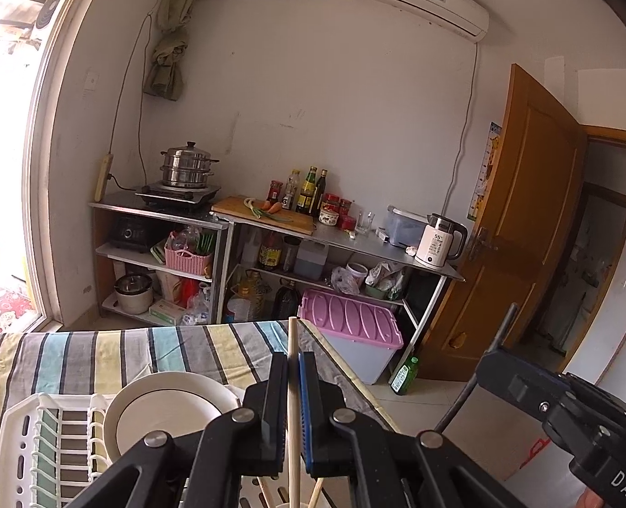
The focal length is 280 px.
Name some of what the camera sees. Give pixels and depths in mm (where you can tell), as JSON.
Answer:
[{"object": "dish rack", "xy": [19, 461]}, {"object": "light wooden chopstick", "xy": [294, 429]}, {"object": "white bowl", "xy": [165, 419], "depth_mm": 225}, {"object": "table stand metal shelves", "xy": [215, 251], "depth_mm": 1184}, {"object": "pink-lidded bin", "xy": [350, 333], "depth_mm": 1283}, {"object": "striped tablecloth", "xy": [69, 352], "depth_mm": 297}]

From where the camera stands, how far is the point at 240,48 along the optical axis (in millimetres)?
1274

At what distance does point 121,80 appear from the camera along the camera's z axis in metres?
0.934

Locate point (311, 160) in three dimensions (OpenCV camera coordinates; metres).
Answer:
(-0.004, -0.523, 1.507)

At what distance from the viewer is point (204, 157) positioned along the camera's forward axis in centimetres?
123.0

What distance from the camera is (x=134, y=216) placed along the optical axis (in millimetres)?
1228

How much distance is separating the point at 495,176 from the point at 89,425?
1638 millimetres

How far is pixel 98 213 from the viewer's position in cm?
110.8

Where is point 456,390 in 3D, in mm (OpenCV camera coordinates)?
(966, 865, 1523)

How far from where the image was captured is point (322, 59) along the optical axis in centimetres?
132.1

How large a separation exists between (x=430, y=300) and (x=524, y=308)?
0.829 meters

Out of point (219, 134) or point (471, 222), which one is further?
point (471, 222)

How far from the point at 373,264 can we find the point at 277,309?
62.5 centimetres

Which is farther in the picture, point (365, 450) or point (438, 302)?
point (438, 302)

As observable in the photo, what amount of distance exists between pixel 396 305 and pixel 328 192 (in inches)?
30.03

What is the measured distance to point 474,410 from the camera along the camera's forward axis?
137.5 cm

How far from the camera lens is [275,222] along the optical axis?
3.828ft

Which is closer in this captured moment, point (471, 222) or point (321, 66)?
point (321, 66)
